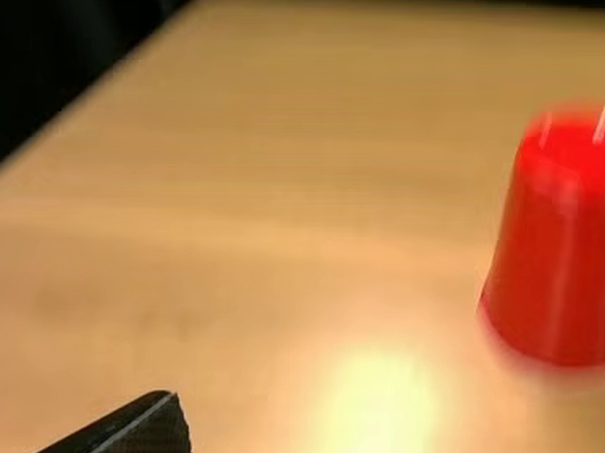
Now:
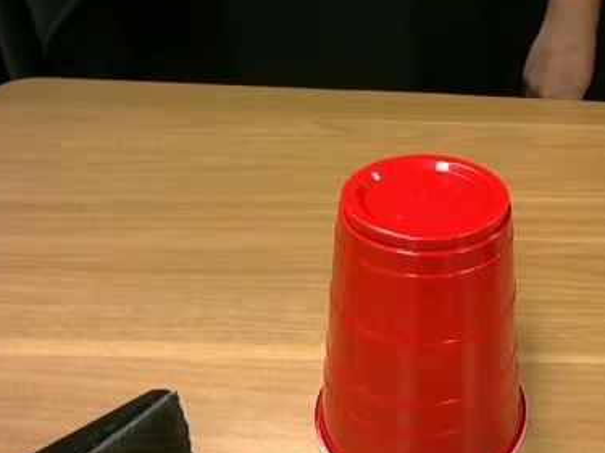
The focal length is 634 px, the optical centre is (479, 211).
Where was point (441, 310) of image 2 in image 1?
[593, 242]
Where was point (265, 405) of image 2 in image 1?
[438, 294]
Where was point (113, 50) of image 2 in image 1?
out of view
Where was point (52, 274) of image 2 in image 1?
[266, 172]
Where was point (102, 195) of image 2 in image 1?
[294, 103]
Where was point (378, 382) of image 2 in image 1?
[537, 291]
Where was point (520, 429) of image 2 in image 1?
out of view
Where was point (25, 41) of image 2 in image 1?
out of view
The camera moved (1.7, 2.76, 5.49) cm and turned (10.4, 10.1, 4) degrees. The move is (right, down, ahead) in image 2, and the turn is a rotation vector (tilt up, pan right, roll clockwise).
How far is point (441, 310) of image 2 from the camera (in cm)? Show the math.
Match in image 1: (593, 242)
Lens distortion: small
Corrected for the turn = (593, 242) rotated by (-10.4, -10.1, -4) degrees = (487, 354)
Shift in x = 487 - 441 = 46 px
Pixels from centre = 487 - 479 = 8 px
Depth = (focal length * move right - pixels from centre * move ahead) / shift = (634 * 1.7 - 8 * 5.49) / 46 = (1077.8 - 43.92) / 46 = 1033.88 / 46 = 22.5 cm
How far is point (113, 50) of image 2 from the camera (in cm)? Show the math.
Match in image 1: out of view, so can't triangulate
Estimated depth ≈ 68.0 cm
